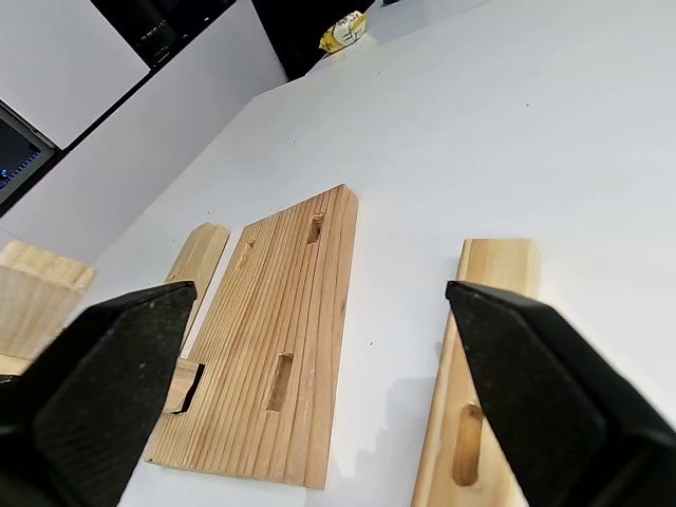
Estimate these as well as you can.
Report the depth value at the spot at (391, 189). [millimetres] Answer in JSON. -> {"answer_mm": 281}
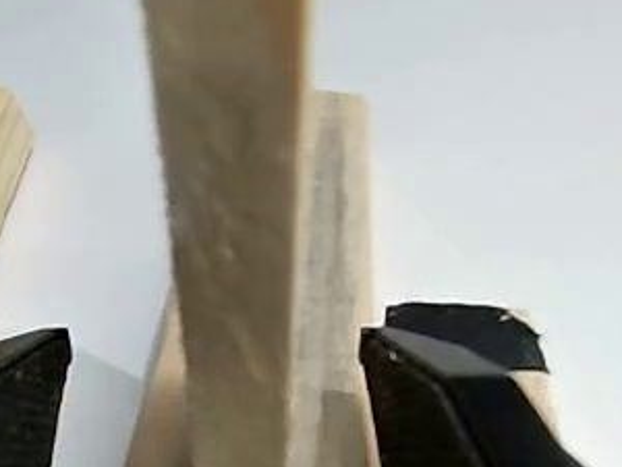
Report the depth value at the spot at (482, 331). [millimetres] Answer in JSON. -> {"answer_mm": 118}
